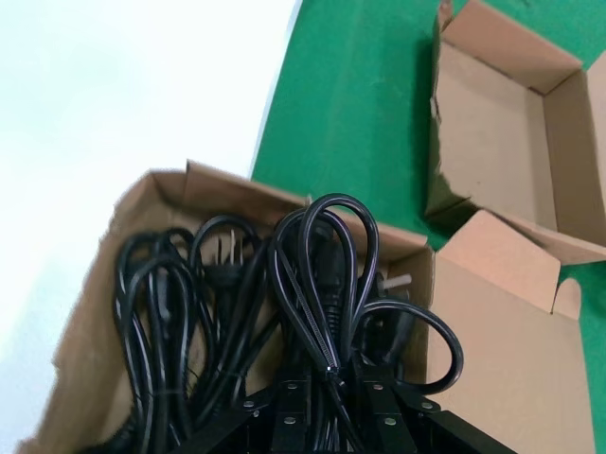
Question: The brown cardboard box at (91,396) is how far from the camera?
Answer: 203 millimetres

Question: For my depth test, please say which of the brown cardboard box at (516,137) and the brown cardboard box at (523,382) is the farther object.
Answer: the brown cardboard box at (516,137)

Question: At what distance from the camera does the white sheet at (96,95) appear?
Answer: 276 millimetres

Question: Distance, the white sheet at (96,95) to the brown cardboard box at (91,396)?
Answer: 211 millimetres

